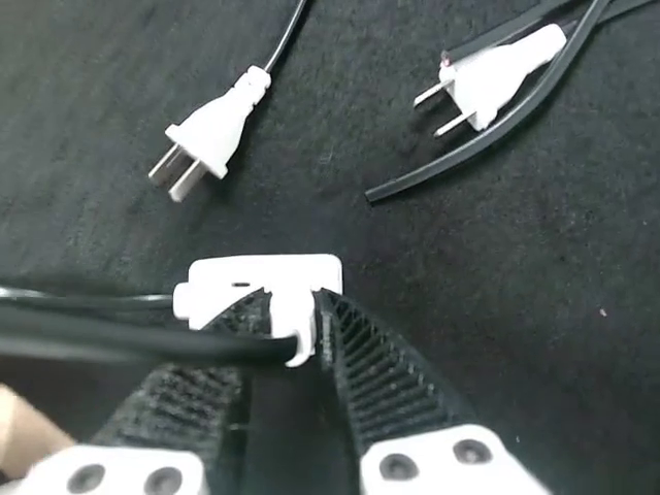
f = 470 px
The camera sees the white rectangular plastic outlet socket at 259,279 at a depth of 5.4 in.
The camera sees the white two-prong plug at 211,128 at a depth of 6.2 in.
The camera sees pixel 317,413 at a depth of 6.3 in.
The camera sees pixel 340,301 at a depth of 4.9 in.
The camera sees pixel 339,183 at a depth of 6.4 in.
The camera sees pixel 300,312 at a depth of 5.0 in.
